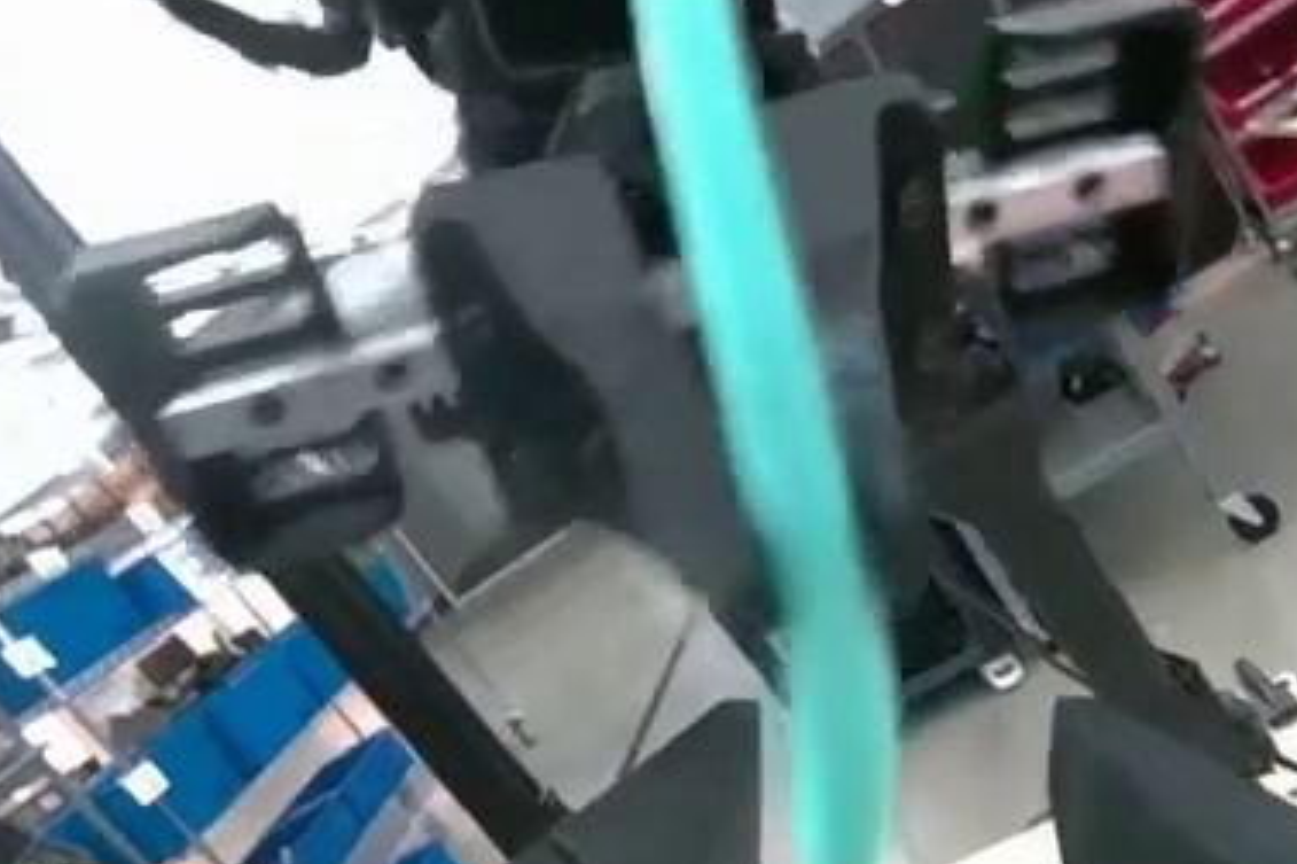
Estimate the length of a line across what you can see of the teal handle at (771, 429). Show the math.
True span: about 1.3 cm
Edge pixels: (723, 439), (838, 417)
Span in pixels = sqrt((838 - 723)^2 + (439 - 417)^2) = 117 px
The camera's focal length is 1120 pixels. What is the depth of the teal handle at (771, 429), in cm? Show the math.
Depth = focal length * true span / span in pixels = 1120 * 1.3 / 117 = 12.4 cm
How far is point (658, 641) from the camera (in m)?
4.761
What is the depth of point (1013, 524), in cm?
54.1
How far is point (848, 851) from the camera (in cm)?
13.4
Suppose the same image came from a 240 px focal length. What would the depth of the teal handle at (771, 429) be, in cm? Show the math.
Depth = focal length * true span / span in pixels = 240 * 1.3 / 117 = 2.7 cm
